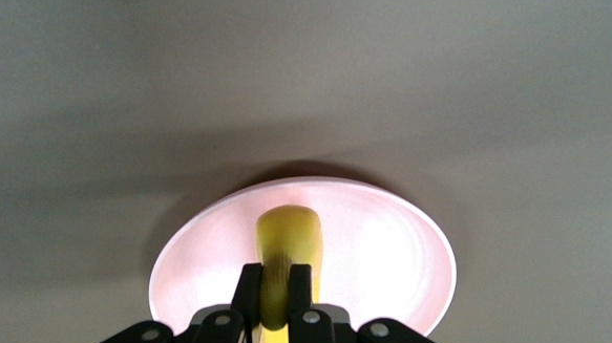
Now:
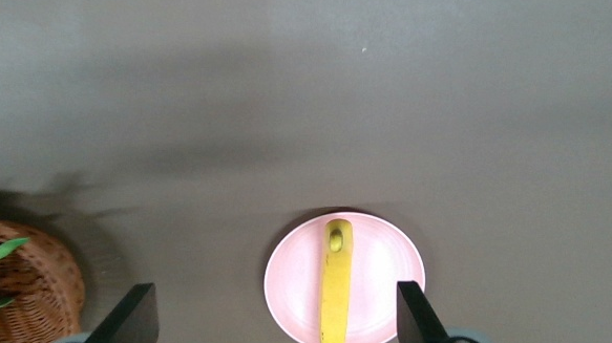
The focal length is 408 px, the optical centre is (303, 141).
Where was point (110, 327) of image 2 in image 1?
on the gripper
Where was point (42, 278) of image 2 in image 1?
out of view
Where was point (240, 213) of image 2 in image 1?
[79, 185]
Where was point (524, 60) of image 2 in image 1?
out of view
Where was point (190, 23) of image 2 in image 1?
out of view
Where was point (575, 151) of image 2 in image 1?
out of view
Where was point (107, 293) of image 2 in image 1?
out of view
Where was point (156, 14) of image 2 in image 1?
out of view
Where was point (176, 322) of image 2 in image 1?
out of view
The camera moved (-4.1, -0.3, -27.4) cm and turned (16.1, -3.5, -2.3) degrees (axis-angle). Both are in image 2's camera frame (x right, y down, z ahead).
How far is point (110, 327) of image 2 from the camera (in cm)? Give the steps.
In image 1: it moves with the camera, so can't triangulate
Depth by eye ≈ 11.7 cm
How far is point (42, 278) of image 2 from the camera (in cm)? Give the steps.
In image 1: out of view, so can't triangulate
Depth by eye ≈ 49.9 cm
